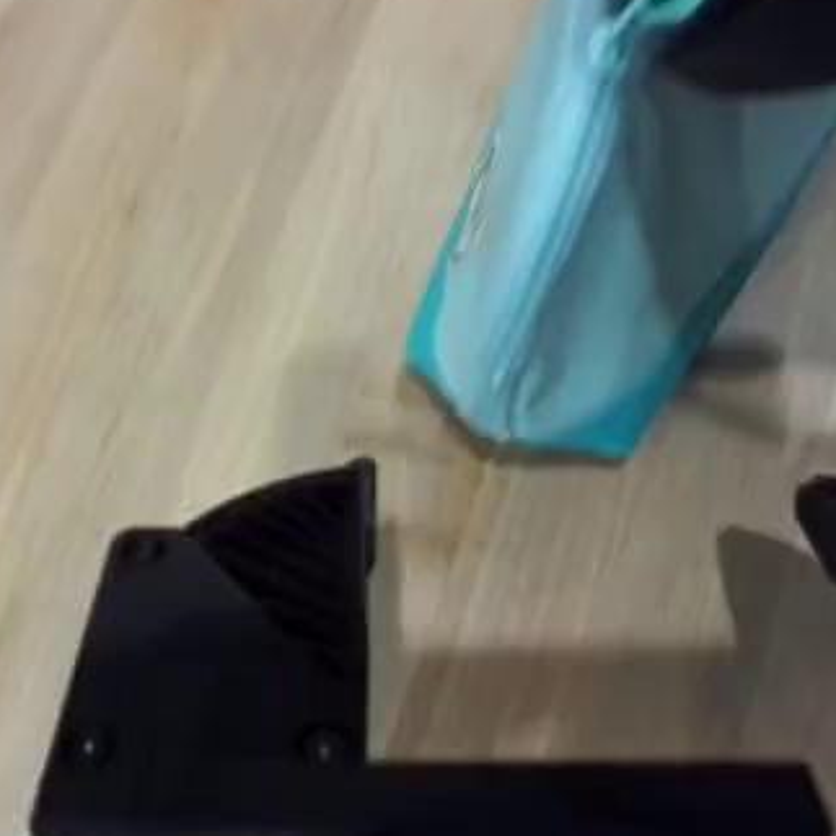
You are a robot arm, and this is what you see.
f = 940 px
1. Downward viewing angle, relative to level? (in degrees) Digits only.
72
